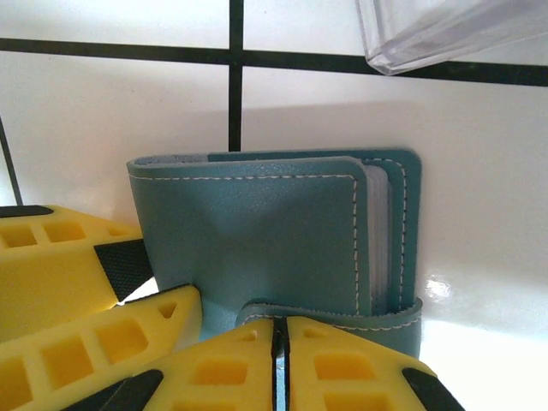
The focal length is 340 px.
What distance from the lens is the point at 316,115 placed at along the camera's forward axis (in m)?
0.084

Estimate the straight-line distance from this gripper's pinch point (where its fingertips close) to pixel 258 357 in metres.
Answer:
0.026

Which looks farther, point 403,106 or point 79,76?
point 79,76

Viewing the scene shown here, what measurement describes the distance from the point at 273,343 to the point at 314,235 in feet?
0.087

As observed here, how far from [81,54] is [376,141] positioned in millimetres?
89

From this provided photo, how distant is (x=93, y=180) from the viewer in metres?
0.117

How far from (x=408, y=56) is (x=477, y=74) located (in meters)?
0.015

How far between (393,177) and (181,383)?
0.060 metres

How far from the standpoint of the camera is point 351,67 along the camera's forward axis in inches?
3.03

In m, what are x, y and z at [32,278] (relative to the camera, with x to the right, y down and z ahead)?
(-0.066, 0.019, 0.091)

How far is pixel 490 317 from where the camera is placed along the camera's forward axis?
8.8 centimetres

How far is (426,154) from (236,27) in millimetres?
55

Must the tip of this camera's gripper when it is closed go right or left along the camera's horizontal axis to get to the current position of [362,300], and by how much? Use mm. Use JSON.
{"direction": "right", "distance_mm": 19}

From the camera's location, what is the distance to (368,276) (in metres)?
0.076

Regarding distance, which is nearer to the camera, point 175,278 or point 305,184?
point 305,184

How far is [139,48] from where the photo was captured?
93mm

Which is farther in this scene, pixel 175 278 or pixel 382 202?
pixel 175 278

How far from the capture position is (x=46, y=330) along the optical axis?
0.248ft

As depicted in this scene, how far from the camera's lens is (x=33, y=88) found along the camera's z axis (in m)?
0.110

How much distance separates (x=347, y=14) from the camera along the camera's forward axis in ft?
0.240

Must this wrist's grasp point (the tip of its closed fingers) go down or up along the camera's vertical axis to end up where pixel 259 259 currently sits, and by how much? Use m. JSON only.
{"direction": "up", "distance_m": 0.022}

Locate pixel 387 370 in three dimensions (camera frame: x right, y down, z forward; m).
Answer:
(0.021, 0.030, 0.062)

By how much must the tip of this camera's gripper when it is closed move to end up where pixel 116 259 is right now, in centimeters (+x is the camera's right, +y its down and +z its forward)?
(-5.1, -1.9, 1.2)

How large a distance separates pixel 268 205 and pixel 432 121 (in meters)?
0.042

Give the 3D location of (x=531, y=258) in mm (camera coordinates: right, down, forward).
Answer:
(61, 12, 79)
